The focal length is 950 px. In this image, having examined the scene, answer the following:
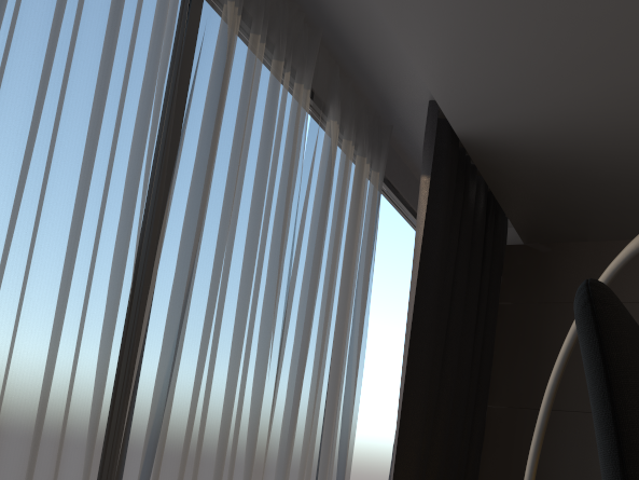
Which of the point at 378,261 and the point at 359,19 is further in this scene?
the point at 378,261

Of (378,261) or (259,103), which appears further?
(378,261)

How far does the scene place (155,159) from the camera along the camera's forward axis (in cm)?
305

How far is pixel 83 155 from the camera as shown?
2.64 metres

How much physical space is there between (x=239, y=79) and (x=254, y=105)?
143 millimetres

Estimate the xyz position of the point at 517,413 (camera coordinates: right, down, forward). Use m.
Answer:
(1.28, 1.12, 6.08)

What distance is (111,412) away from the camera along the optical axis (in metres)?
2.84

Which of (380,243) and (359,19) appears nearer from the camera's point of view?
(359,19)

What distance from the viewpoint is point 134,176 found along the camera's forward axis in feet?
9.38

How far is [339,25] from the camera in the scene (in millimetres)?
4120

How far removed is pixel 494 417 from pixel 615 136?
242 centimetres

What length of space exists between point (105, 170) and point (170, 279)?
0.51 m

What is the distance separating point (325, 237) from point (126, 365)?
1.72 metres

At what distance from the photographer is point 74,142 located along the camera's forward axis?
8.68 feet

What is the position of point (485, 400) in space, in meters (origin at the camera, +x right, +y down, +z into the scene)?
(1.04, 1.01, 5.91)

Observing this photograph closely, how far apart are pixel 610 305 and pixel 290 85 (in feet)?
11.1

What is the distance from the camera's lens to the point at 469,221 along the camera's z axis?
539cm

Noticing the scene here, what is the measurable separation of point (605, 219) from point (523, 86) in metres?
1.90

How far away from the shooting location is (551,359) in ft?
19.8

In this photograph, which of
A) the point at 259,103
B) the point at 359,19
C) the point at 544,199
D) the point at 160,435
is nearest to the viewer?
the point at 160,435

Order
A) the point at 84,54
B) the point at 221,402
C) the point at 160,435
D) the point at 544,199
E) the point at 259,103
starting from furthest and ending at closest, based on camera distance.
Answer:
1. the point at 544,199
2. the point at 259,103
3. the point at 221,402
4. the point at 160,435
5. the point at 84,54

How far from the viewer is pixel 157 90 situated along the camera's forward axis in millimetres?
3008

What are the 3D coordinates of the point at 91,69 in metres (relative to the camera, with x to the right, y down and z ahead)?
(-0.64, -0.48, 2.70)
